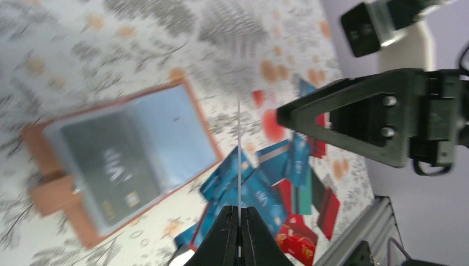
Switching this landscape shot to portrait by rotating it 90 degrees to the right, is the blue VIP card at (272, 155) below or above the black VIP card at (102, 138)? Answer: Below.
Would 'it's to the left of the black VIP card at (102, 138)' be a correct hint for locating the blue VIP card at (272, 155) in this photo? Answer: No.
